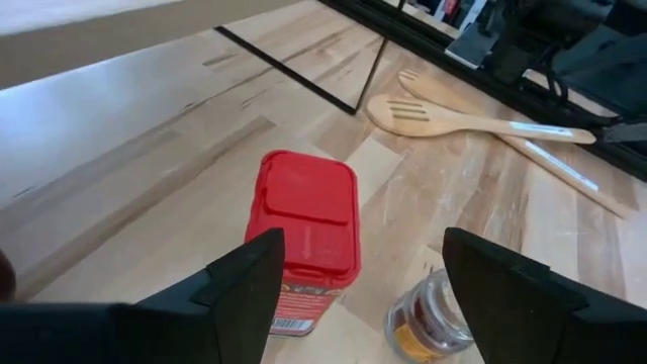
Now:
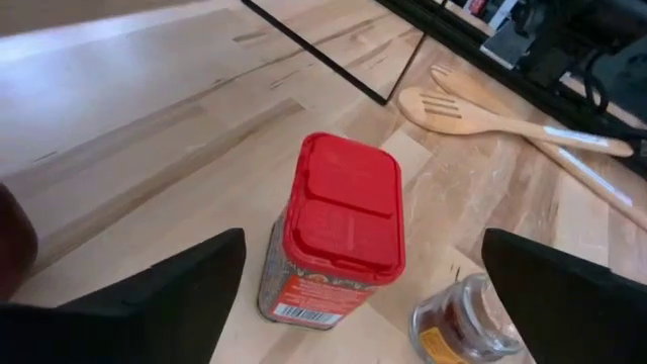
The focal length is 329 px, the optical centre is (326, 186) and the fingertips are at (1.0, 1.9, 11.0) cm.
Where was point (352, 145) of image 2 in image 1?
[308, 159]
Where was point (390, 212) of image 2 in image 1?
[347, 220]
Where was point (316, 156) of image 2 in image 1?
[274, 173]
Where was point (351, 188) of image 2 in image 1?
[308, 201]
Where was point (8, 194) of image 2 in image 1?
out of view
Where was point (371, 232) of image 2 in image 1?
[327, 239]
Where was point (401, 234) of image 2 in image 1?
[357, 239]
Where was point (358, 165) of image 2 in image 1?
[315, 178]
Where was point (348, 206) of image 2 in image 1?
[305, 218]
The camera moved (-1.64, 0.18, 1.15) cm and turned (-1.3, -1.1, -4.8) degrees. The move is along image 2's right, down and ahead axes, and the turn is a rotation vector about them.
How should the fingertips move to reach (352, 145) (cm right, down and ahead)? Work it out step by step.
Match in image 1: (308, 159)
Lens distortion: small
Without the rotation = (308, 159) rotated by (1.3, 1.1, 4.8) degrees = (317, 150)
Parallax in x = 317 - 352 = -35 px
Pixels from centre = 317 - 326 = -9 px
Depth = (focal length × move right - pixels from centre × move ahead) / parallax = (329 × (-1.64) - (-9) × 1.15) / (-35) = (-539.56 - (-10.35)) / (-35) = -529.21 / (-35) = 15.1 cm
Right of the camera = (x - centre x) × depth / focal length = (352 - 326) × 15.1 / 329 = 1.2 cm
Down from the camera = (y - centre y) × depth / focal length = (145 - 186) × 15.1 / 329 = -1.9 cm
From the fingertips = (right, down, depth) - fingertips = (1.2, -1.9, 15.1) - (1.0, 1.9, 11.0) = (0.2, -3.8, 4.1) cm
Between the fingers? no
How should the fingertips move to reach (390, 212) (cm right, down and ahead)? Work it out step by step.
Match in image 1: (347, 220)
Lens distortion: small
Without the rotation = (347, 220) rotated by (1.3, 1.1, 4.8) degrees = (351, 214)
Parallax in x = 351 - 390 = -39 px
Pixels from centre = 351 - 326 = 25 px
Depth = (focal length × move right - pixels from centre × move ahead) / parallax = (329 × (-1.64) - 25 × 1.15) / (-39) = (-539.56 - 28.75) / (-39) = -568.31 / (-39) = 14.6 cm
Right of the camera = (x - centre x) × depth / focal length = (390 - 326) × 14.6 / 329 = 2.8 cm
Down from the camera = (y - centre y) × depth / focal length = (212 - 186) × 14.6 / 329 = 1.2 cm
From the fingertips = (right, down, depth) - fingertips = (2.8, 1.2, 14.6) - (1.0, 1.9, 11.0) = (1.8, -0.7, 3.6) cm
Between the fingers? no
